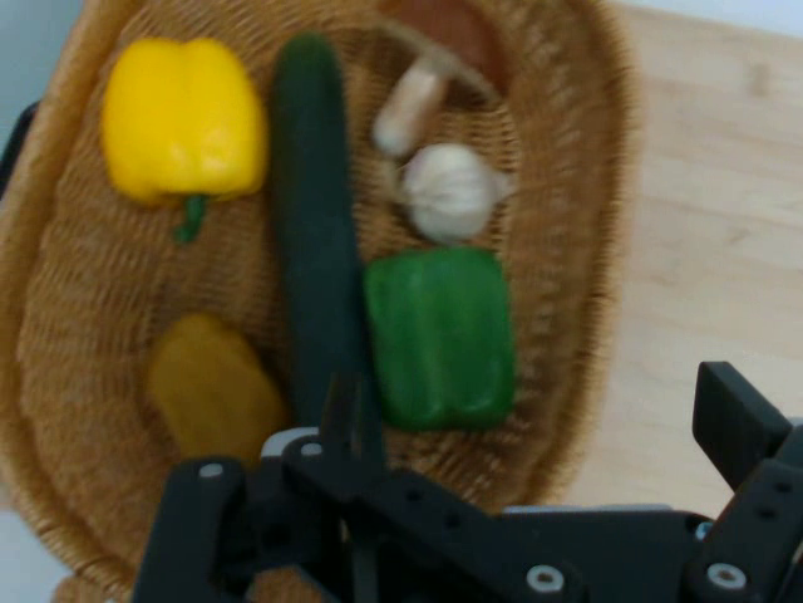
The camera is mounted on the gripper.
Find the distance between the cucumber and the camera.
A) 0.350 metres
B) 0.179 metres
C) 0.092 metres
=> A)
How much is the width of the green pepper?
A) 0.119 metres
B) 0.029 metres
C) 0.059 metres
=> C)
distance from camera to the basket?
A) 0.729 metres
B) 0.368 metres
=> B)
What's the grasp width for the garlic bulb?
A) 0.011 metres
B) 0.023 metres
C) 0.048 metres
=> C)
